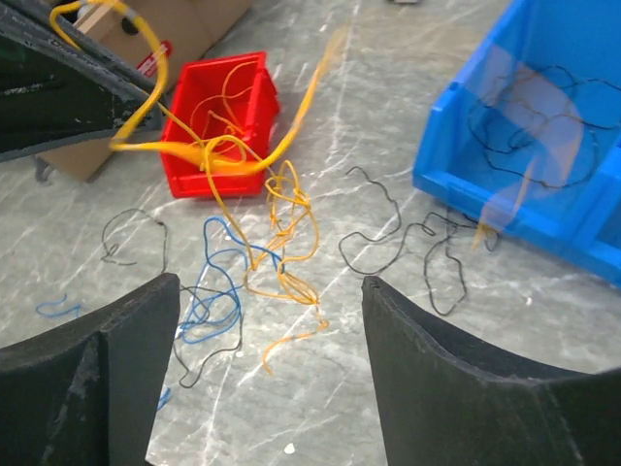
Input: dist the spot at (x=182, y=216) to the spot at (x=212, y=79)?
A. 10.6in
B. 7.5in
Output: B. 7.5in
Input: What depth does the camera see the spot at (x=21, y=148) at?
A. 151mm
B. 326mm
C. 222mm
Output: A. 151mm
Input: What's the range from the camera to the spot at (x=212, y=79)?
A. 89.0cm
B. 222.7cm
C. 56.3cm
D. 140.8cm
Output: C. 56.3cm
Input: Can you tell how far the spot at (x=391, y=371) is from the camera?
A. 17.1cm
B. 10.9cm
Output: B. 10.9cm
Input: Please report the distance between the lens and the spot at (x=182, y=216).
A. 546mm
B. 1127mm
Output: A. 546mm
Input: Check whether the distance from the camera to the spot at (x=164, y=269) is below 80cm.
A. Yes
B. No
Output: A. Yes
